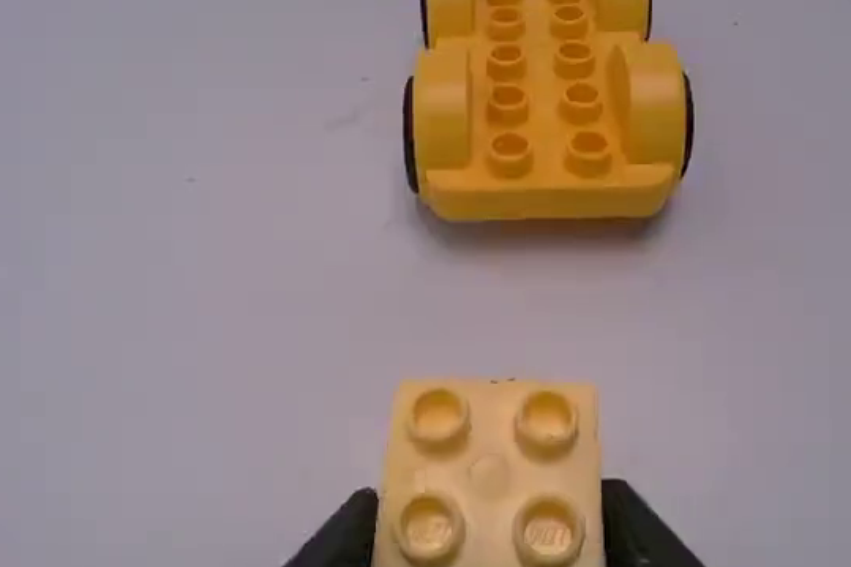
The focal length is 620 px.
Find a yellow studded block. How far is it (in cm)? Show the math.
Location: (547, 112)
Edges: (415, 83), (683, 75)
Span in the image = sqrt((683 - 415)**2 + (83 - 75)**2) = 268 px
Real span ~ 5.4 cm
Depth = focal length * real span / span in the image = 620 * 5.4 / 268 = 12.5 cm
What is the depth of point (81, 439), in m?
0.116
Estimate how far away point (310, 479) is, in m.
0.111
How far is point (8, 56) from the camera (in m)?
0.191
